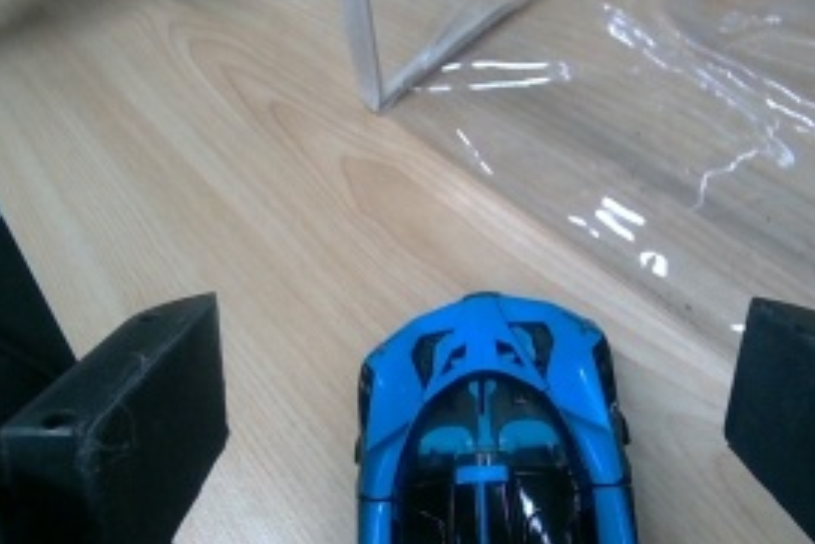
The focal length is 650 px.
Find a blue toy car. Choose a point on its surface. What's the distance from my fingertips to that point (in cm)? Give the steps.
Where the fingertips would meet: pixel (462, 353), depth ≈ 11.2 cm
Blue toy car: pixel (497, 536), depth ≈ 13.3 cm
Forward = object depth - fingertip depth = 13.3 - 11.2 = 2.1 cm
Right of the fingertips ≈ 0.9 cm
Down from the fingertips ≈ 3.9 cm
Straight-line distance = √(forward² + right² + down²) = √(2.1² + 0.9² + 3.9²) = 4.5 cm
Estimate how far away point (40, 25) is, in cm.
40.5
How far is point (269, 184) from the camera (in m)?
0.267
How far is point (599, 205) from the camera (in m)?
0.221
